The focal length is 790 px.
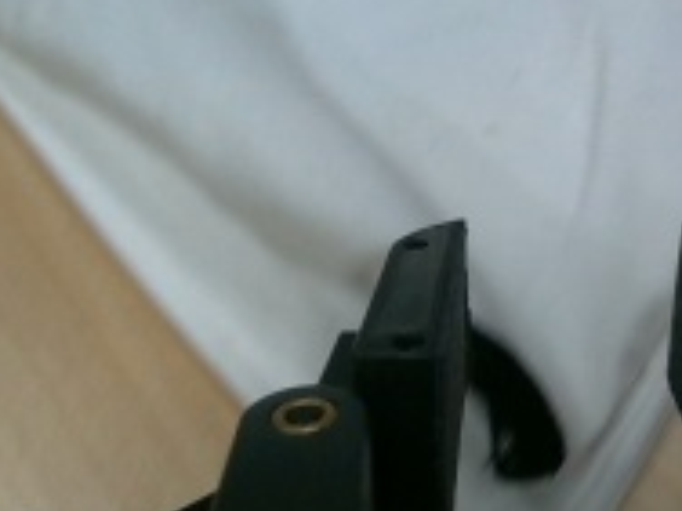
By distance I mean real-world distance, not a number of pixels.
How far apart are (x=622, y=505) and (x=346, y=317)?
63 mm

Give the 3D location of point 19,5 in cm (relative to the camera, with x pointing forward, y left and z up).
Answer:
(19.8, 7.2, 5.8)

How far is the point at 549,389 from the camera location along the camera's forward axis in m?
0.146

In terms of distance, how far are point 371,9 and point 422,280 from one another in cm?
12.8

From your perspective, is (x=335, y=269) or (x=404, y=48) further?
(x=404, y=48)

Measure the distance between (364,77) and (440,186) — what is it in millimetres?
35

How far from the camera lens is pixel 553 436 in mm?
141

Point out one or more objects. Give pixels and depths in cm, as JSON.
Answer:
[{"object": "cloth", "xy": [368, 34], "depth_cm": 19.5}]

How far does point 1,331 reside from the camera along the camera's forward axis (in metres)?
0.168

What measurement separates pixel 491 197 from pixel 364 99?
0.038 meters

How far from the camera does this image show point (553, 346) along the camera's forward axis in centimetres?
15.1

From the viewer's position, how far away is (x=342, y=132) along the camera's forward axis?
0.572ft

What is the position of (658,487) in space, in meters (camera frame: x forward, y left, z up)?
(0.139, -0.059, -0.044)

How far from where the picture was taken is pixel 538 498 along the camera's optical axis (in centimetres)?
13.8

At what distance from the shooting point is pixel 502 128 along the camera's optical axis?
181 mm

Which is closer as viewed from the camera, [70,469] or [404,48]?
[70,469]

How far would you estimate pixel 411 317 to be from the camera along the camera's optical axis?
3.15 inches
